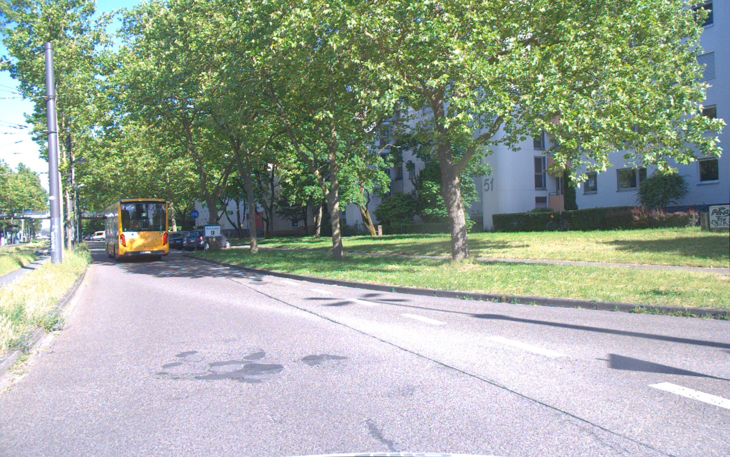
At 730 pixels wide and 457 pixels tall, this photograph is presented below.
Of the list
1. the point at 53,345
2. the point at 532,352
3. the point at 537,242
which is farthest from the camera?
the point at 537,242

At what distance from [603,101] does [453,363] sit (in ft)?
50.3

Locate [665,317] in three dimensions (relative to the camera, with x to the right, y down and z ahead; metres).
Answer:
(4.80, 1.43, 10.01)

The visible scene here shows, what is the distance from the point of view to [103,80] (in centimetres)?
3442

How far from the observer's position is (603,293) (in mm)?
11976

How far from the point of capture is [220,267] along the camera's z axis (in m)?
25.7

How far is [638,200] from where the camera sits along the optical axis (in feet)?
125

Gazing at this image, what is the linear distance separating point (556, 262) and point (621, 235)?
7757 millimetres

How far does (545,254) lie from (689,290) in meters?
12.1

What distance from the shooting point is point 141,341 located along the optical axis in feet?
29.0

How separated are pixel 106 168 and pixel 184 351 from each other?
54.0 m

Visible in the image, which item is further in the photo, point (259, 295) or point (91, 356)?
point (259, 295)

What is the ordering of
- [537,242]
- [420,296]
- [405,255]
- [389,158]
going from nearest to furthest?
[420,296] < [405,255] < [537,242] < [389,158]

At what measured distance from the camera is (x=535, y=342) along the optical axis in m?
8.03

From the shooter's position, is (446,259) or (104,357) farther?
(446,259)

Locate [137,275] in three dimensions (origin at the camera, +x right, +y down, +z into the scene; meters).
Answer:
(-8.59, 1.79, 22.58)

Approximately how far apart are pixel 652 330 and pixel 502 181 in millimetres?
34824

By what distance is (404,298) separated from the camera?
1356cm

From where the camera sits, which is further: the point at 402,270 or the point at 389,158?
the point at 389,158

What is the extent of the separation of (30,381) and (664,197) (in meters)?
34.2

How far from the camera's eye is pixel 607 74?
56.7 ft

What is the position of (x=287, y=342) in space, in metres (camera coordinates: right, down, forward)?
(-1.14, 1.54, 8.44)

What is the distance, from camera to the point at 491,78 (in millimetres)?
15391
